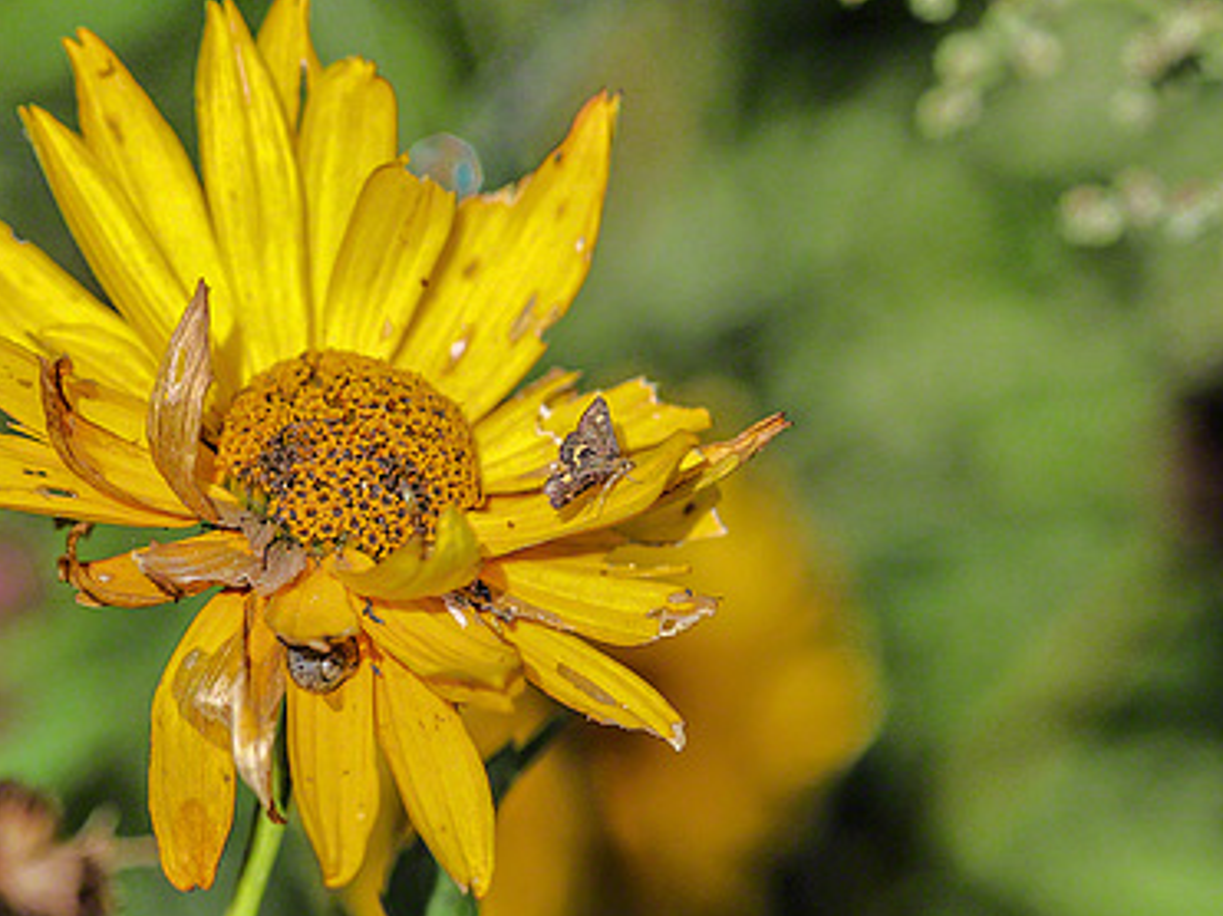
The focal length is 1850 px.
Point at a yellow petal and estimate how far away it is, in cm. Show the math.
Position in the image: (252, 192)
Endpoints: (222, 4), (278, 360)
Apparent size = √((278 - 222)² + (360 - 4)²) = 360 px
True size ≈ 2.0 cm
Depth = focal length · true size / apparent size = 1850 · 2.0 / 360 = 10.3 cm
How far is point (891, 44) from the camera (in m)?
0.208
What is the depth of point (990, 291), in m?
0.211
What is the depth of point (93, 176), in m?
0.099
